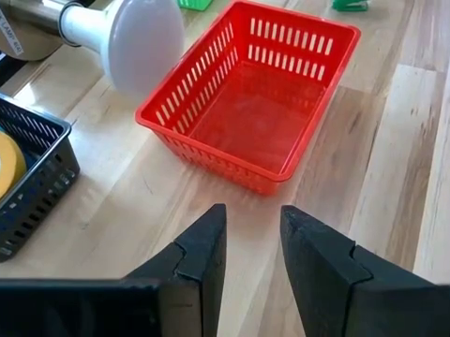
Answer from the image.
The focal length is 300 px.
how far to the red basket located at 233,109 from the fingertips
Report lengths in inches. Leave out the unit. 7.3
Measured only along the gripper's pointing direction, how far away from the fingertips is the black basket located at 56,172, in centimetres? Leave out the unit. 11.2
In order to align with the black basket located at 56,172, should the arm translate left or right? left
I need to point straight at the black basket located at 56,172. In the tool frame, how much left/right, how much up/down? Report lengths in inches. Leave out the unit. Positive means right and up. -5.4, -0.9
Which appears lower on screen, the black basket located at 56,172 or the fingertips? the fingertips
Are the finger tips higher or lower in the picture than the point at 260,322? higher
